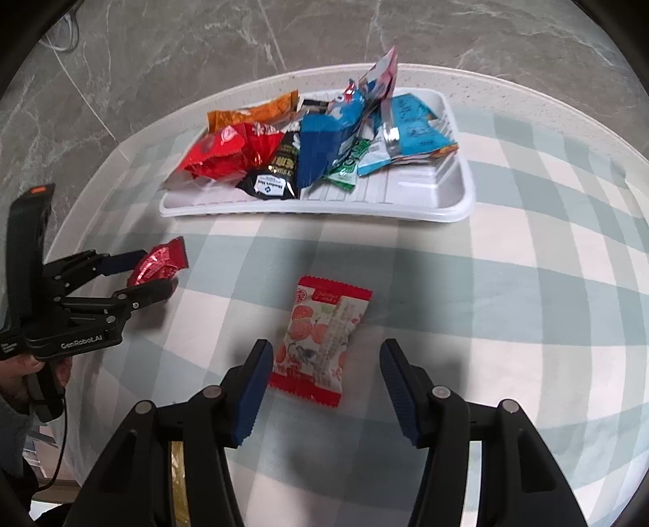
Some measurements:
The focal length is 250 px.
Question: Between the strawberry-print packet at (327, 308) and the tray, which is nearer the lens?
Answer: strawberry-print packet

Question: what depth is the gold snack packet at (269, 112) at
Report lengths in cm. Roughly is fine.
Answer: 22

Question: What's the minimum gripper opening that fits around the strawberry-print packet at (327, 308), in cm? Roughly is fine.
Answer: 3

